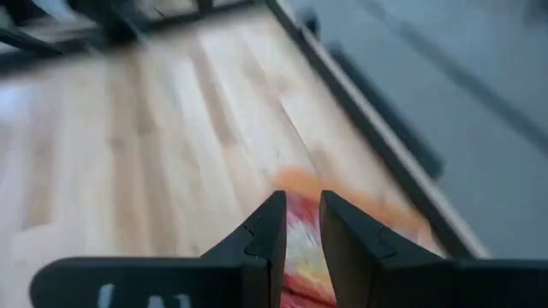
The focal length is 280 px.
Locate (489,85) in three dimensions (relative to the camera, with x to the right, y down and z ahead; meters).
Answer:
(1.100, -0.374, 1.441)

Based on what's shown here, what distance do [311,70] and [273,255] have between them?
0.496 m

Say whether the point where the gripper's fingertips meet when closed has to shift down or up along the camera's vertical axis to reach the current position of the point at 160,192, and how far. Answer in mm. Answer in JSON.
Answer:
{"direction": "down", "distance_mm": 32}

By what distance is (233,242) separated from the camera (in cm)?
6.7

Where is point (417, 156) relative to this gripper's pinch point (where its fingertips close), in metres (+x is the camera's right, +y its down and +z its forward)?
(0.174, -0.018, 0.260)

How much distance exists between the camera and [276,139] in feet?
1.445

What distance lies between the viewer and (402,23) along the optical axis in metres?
1.808

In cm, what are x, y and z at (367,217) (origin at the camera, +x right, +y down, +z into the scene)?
(2.6, 1.8, 8.1)

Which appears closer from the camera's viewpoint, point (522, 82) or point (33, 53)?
point (33, 53)

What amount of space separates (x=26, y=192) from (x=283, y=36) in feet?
1.708

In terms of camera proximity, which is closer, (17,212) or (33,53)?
(17,212)

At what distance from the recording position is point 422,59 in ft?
5.250

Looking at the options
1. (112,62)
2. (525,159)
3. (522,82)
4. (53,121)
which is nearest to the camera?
(53,121)

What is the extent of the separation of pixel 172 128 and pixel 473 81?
1.608 meters

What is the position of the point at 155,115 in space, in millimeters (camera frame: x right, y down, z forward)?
(-212, -73, 483)

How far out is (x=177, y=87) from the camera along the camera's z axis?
51.6cm

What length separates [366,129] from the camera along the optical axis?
0.416 meters

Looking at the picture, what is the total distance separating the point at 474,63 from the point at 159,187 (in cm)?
178.9

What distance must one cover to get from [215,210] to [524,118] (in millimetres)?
1577

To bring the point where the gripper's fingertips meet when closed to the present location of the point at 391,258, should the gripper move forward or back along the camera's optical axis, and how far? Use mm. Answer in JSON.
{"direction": "back", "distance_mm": 49}

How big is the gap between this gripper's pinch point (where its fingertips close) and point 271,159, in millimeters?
313

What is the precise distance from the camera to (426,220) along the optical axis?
323 mm

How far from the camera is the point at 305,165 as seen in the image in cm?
39.7

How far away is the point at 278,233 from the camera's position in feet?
0.239

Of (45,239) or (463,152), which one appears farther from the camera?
(463,152)

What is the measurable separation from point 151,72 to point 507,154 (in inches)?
55.87

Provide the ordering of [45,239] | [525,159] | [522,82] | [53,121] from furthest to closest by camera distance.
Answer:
1. [522,82]
2. [525,159]
3. [53,121]
4. [45,239]
